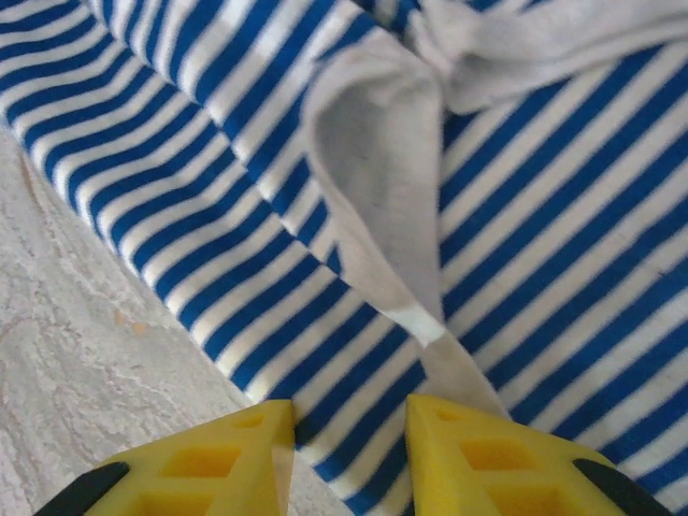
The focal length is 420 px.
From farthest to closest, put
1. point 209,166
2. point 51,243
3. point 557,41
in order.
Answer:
point 51,243
point 209,166
point 557,41

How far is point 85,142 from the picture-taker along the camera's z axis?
0.380ft

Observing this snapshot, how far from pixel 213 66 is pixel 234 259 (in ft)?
0.153

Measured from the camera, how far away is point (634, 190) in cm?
9.0

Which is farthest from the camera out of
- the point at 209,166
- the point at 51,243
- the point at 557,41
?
the point at 51,243

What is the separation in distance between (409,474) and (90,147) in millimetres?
118

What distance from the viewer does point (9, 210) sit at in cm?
13.8

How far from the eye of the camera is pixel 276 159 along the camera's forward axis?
9.9cm

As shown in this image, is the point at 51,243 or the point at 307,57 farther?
the point at 51,243

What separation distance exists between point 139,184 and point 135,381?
0.194 feet

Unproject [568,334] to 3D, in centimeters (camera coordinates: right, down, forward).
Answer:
(5.0, 1.7, 9.4)

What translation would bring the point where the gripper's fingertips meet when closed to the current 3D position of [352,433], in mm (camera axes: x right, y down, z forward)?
(0, 5, 2)

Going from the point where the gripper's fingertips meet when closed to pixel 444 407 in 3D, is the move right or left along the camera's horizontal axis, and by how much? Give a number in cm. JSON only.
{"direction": "right", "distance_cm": 1.9}

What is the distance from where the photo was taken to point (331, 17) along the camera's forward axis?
9.3 centimetres

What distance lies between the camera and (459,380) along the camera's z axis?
93mm

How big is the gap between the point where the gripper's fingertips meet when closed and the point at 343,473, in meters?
0.013

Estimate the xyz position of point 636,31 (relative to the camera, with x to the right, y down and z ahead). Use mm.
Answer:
(62, -48, 88)

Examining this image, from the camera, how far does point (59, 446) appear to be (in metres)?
0.133

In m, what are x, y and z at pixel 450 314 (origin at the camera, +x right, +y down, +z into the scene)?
(0.025, 0.013, 0.099)

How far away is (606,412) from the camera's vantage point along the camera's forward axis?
0.092m

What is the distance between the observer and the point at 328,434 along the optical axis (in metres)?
0.095

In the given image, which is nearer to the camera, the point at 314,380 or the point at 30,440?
the point at 314,380

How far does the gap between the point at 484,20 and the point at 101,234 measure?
10.7 centimetres

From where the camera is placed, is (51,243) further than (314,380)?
Yes

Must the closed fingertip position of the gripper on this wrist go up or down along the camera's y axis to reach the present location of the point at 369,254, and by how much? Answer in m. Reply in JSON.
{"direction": "up", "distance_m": 0.036}

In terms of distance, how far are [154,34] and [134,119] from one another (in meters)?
0.025
